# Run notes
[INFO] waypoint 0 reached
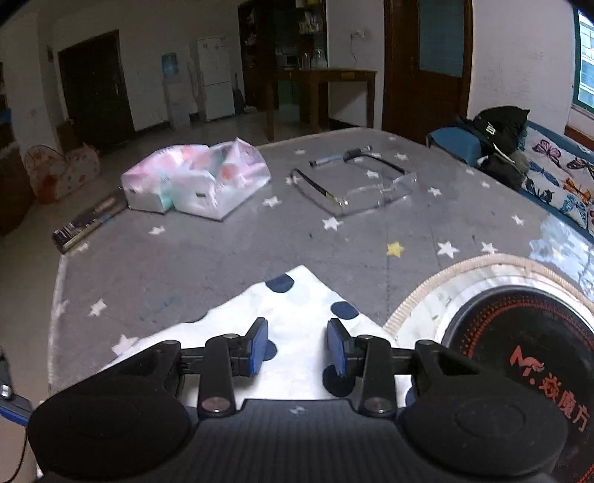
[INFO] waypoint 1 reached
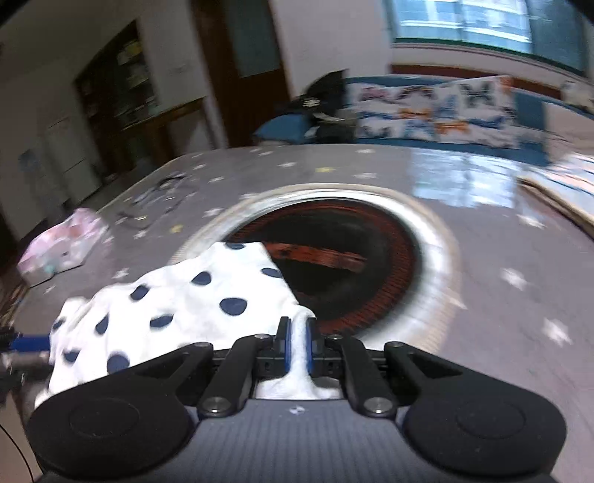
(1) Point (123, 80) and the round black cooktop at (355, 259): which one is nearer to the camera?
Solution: The round black cooktop at (355, 259).
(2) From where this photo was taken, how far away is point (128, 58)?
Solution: 238.9 cm.
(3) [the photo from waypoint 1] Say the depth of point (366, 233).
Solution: 29.4 cm.
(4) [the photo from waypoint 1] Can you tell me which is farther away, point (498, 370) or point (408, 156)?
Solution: Point (408, 156).
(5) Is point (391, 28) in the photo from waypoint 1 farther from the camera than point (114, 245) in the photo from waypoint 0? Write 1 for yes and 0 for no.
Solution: 1
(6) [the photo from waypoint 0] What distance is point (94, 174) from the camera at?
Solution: 260.2 cm.
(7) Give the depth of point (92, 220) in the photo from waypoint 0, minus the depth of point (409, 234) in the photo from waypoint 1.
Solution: 5.9 cm.
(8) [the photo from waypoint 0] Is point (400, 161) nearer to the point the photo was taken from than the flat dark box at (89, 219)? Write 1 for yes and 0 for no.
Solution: 0
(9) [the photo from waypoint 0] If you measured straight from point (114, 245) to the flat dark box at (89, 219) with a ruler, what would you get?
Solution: 11.4 cm.
